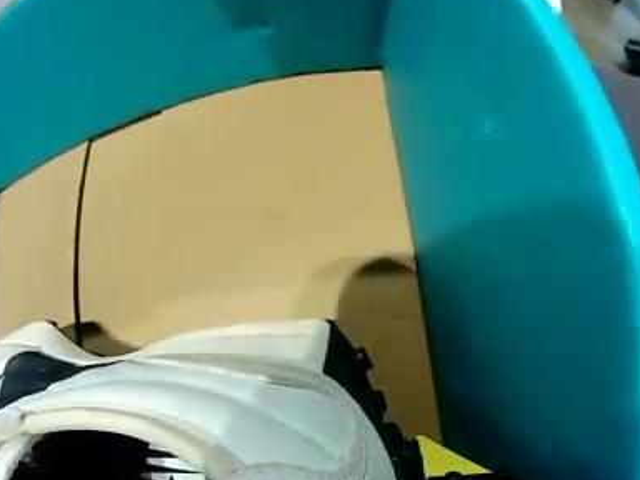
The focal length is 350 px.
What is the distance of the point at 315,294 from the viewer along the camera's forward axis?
17.3 cm

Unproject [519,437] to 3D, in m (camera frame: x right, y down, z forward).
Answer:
(0.052, 0.051, 0.071)

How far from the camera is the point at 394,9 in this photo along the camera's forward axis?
14.9 centimetres

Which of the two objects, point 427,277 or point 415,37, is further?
point 427,277

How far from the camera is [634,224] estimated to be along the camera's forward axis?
0.124 feet

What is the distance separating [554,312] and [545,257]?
1.1 centimetres

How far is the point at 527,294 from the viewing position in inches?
2.69

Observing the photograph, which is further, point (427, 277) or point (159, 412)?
point (427, 277)

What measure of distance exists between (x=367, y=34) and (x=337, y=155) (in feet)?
0.249

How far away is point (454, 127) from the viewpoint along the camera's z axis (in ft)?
0.337

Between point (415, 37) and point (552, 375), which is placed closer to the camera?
point (552, 375)

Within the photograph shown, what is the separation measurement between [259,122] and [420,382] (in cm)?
17.1

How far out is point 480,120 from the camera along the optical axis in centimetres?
8.3

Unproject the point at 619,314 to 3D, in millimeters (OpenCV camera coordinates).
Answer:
(45, 9, 39)

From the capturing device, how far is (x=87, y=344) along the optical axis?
0.581ft

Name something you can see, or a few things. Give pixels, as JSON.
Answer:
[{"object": "white shoe", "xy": [250, 434]}]

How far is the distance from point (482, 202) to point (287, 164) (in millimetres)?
125

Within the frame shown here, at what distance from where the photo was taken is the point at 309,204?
0.186m
